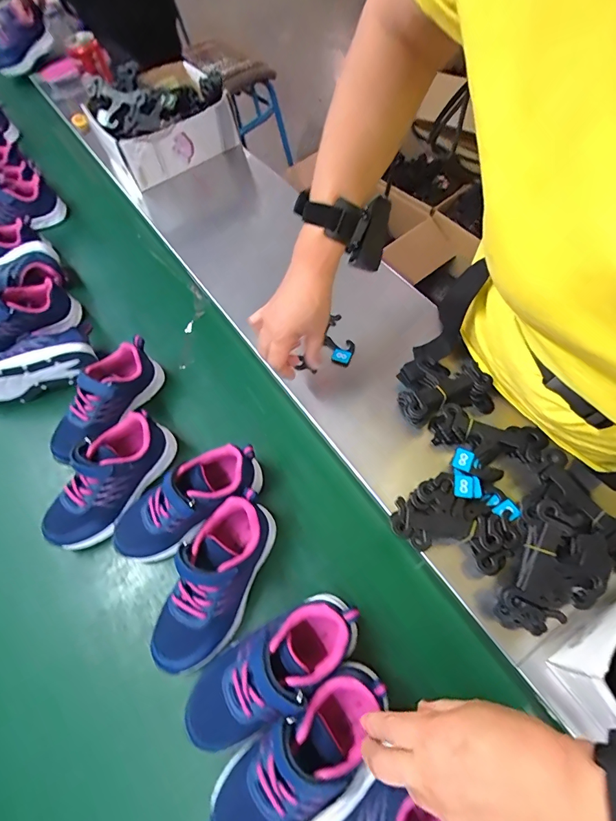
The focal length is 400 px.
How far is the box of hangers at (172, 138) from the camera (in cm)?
75.5
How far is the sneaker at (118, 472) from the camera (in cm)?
45.9
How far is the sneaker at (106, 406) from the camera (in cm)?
50.2
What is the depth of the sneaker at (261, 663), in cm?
36.0
